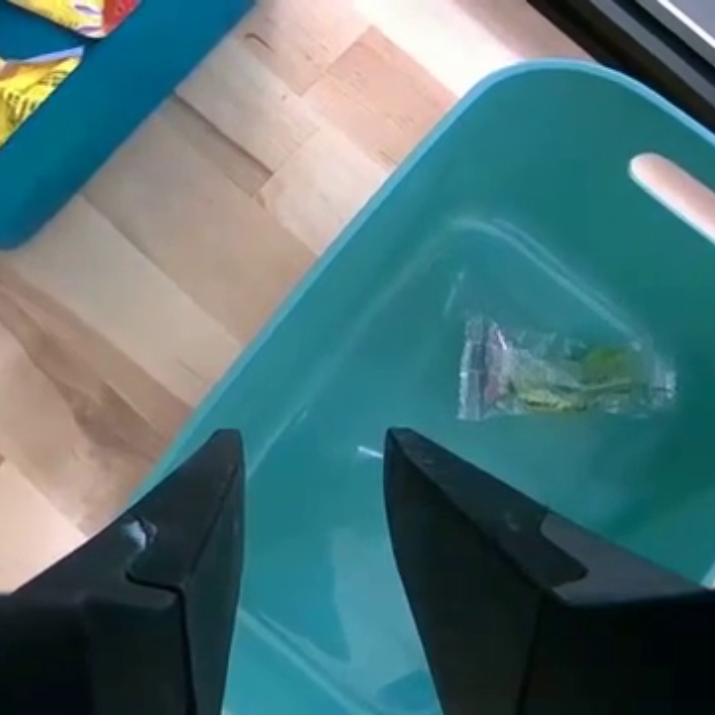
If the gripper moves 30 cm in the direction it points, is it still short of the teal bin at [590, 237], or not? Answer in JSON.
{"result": false}
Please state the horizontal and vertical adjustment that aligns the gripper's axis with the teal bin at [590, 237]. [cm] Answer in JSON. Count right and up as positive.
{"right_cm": 10, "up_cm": 2}
